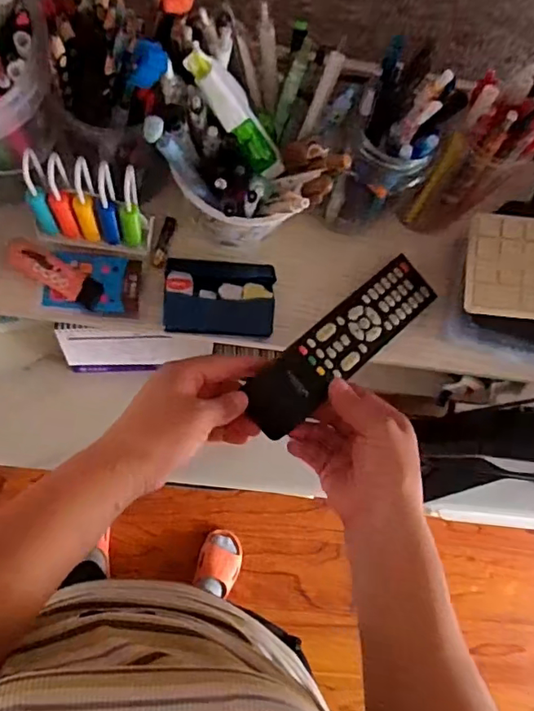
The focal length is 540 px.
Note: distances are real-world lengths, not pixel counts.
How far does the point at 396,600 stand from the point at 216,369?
204 mm

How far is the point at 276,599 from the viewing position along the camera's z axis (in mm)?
1343

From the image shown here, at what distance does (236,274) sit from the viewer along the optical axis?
47.1 centimetres

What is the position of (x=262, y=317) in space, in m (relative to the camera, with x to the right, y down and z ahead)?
(-0.005, -0.029, 0.457)

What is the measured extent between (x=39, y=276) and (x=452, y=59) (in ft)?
1.260

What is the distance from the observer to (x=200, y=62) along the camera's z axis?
0.344 metres

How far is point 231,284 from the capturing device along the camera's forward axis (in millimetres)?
466

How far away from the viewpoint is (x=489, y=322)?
0.481 m

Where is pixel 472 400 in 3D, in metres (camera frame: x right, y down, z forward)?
(0.254, 0.060, 0.698)

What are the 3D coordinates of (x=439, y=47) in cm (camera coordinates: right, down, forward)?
(13.8, -24.6, 49.5)

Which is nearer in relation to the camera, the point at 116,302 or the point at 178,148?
the point at 178,148

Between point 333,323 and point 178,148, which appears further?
point 333,323

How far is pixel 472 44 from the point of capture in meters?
0.493

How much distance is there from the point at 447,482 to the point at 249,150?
0.735m

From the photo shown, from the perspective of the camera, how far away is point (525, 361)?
1.664 ft

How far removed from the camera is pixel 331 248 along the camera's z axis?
53.4 centimetres

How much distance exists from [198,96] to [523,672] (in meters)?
1.662

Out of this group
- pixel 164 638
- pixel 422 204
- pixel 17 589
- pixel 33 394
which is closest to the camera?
pixel 17 589

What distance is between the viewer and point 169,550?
4.245ft

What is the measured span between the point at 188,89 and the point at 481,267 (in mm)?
258

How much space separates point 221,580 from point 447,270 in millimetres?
1024

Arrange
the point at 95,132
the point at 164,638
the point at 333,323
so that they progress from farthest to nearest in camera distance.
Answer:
the point at 333,323 → the point at 95,132 → the point at 164,638

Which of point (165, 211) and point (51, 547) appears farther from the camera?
point (165, 211)
